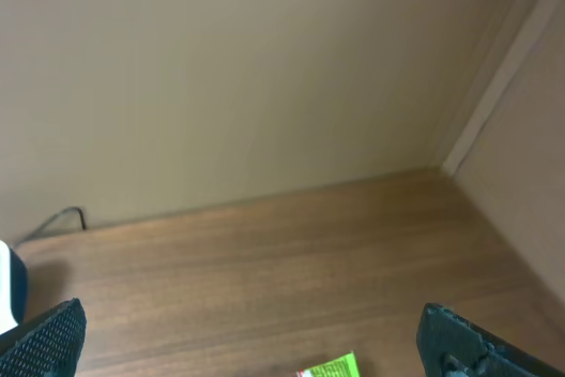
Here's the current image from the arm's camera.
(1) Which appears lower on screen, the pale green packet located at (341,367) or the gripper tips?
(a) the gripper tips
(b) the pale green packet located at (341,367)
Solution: (b)
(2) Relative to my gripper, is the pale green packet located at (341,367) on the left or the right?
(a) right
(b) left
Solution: (a)
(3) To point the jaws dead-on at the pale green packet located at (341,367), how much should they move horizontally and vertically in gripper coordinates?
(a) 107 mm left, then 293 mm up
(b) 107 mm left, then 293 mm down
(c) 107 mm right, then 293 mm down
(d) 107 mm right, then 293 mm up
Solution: (c)
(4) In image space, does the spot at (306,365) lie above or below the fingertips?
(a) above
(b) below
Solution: (b)
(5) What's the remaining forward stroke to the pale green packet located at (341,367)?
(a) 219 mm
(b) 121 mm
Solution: (a)
